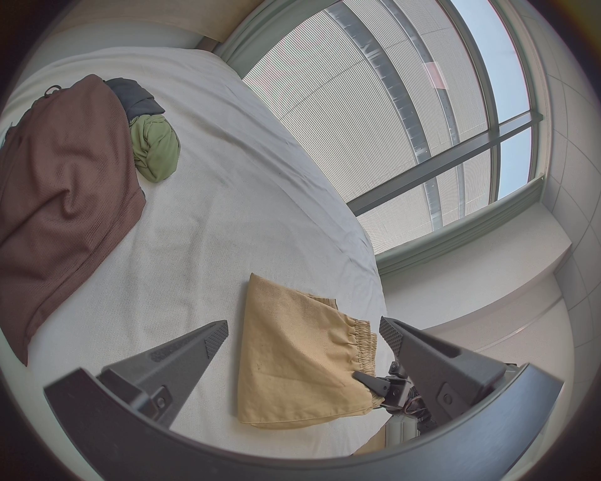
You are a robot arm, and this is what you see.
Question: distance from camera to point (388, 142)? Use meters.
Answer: Point (388, 142) has a depth from the camera of 1.037 meters.

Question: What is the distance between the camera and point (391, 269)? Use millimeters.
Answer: Looking through the camera, point (391, 269) is about 1785 millimeters away.

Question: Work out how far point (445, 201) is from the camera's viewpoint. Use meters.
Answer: Measured from the camera, point (445, 201) is 1.232 meters away.

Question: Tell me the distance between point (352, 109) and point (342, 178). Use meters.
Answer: The distance separating point (352, 109) and point (342, 178) is roughly 0.549 meters.

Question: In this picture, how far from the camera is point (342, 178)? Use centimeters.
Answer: Looking through the camera, point (342, 178) is about 130.0 centimeters away.

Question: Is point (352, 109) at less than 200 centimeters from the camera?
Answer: Yes

